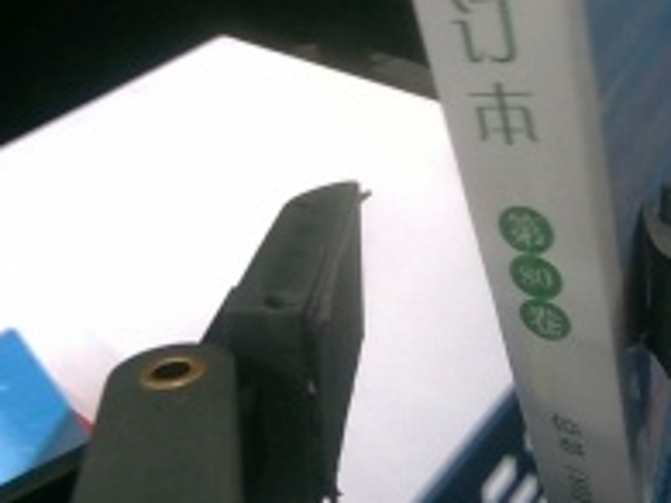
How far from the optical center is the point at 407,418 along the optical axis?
267 mm

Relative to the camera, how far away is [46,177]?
0.429 metres

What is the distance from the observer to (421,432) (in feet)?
0.858

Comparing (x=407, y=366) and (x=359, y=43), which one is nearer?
(x=407, y=366)

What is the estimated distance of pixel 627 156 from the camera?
2.96 inches

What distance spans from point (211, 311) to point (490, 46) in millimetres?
274

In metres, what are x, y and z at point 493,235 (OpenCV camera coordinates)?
(0.017, -0.002, 0.076)

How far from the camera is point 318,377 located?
0.248 feet

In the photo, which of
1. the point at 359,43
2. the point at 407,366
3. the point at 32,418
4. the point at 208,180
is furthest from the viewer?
the point at 359,43

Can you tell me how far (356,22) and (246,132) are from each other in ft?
3.659

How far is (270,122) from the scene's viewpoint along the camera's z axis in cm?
43.6

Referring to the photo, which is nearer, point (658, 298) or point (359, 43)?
point (658, 298)

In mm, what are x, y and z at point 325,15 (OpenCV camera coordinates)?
(-18, -470, 1477)

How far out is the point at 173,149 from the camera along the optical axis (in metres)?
0.431

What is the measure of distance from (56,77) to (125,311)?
98.0cm

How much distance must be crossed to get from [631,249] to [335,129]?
351mm

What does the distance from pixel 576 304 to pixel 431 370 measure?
8.21 inches

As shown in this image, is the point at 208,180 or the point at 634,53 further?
the point at 208,180

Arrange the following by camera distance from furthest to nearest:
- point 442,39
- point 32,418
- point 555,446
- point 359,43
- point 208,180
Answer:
point 359,43, point 208,180, point 32,418, point 555,446, point 442,39

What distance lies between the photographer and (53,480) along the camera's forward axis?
7.1cm

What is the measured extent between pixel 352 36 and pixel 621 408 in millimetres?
1485

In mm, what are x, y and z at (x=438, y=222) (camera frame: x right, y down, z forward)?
(49, -14, 345)

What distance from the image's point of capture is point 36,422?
235 millimetres
